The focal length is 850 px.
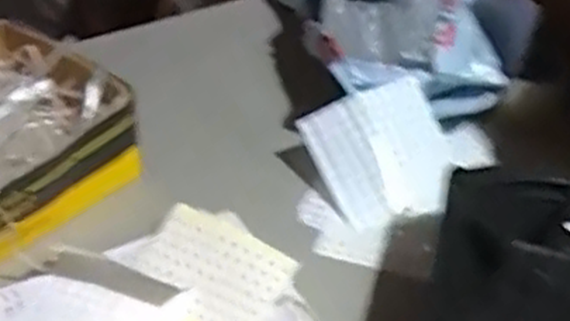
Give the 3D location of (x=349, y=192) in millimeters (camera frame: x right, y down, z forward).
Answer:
(59, 29, 796)

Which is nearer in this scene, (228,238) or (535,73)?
(228,238)

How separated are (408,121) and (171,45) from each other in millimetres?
366

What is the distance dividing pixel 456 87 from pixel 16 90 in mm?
427

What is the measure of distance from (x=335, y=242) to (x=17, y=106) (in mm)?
318

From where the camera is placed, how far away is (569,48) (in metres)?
0.909

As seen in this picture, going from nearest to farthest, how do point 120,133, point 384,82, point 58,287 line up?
point 58,287 < point 120,133 < point 384,82

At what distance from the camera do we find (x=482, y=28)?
0.887 meters

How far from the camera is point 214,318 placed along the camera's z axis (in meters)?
0.673

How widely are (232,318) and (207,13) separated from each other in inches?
21.65

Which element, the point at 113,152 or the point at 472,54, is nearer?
the point at 113,152

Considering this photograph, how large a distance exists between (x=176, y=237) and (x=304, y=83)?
40.1cm

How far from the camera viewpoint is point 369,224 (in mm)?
787

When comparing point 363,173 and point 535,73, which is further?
point 535,73

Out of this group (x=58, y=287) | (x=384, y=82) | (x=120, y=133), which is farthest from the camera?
(x=384, y=82)

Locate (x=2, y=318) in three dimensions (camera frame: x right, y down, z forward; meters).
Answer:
(-0.231, 0.130, 0.669)

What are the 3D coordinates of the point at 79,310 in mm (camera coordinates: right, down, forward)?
(-169, 124, 680)

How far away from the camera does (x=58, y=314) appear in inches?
26.64

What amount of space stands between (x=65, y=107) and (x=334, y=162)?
27.1 centimetres

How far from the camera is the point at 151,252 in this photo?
28.20 inches

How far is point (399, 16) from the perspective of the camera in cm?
90.2

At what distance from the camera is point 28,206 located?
707 millimetres

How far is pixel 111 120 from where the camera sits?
752 mm
